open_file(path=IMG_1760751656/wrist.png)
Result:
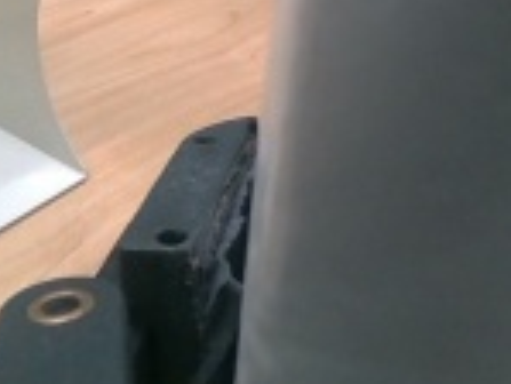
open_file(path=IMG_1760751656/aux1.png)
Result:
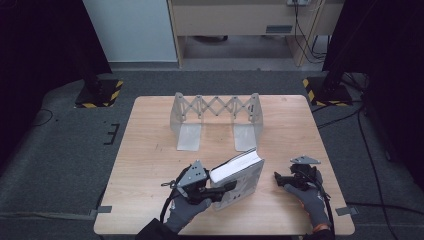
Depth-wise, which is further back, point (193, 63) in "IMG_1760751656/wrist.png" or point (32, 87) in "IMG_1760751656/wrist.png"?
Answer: Point (193, 63) in "IMG_1760751656/wrist.png"
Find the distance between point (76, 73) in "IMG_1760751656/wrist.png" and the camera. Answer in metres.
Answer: Approx. 0.417 meters
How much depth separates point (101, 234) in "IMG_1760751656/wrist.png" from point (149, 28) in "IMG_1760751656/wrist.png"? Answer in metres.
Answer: Approx. 0.150 meters
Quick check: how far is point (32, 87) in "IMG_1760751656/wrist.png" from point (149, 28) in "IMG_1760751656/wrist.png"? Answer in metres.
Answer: Approx. 0.149 meters
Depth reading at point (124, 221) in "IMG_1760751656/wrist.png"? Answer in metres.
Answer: Approx. 0.329 meters
